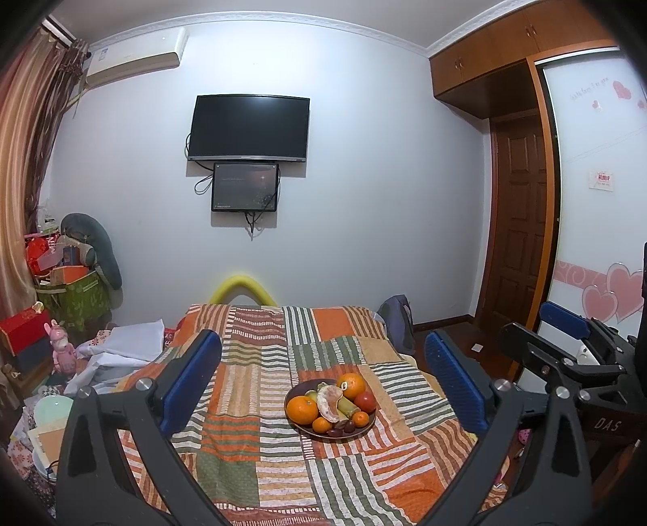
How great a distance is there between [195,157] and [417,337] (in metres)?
2.060

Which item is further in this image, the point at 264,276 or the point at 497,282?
the point at 497,282

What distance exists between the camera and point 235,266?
4.873 ft

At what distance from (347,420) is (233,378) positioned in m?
0.289

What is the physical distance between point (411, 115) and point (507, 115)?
982 mm

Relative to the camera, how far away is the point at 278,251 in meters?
1.539

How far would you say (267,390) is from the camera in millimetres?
508

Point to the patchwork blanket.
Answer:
(259, 478)

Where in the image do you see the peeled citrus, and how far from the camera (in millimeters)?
[330,403], 424 millimeters

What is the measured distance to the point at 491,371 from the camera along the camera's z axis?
135.8 cm

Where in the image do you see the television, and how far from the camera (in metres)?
(249, 128), 1.264 metres

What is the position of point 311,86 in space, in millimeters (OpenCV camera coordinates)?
(-87, -1164, 1365)

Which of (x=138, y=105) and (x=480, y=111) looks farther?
(x=480, y=111)

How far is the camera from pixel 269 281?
1.562 meters

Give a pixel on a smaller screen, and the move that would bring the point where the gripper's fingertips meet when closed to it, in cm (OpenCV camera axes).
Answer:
[245,187], offset (-45.4, -45.5, 120.2)

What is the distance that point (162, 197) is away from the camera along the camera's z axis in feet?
4.153

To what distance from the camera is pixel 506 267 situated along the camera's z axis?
5.711 feet

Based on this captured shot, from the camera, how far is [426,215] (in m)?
1.780

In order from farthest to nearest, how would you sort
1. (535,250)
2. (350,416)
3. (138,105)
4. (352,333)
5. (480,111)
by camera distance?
(480,111), (535,250), (138,105), (352,333), (350,416)

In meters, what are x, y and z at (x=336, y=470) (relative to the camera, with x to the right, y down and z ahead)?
(0.020, 0.348, 0.304)

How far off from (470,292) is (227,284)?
2126 millimetres
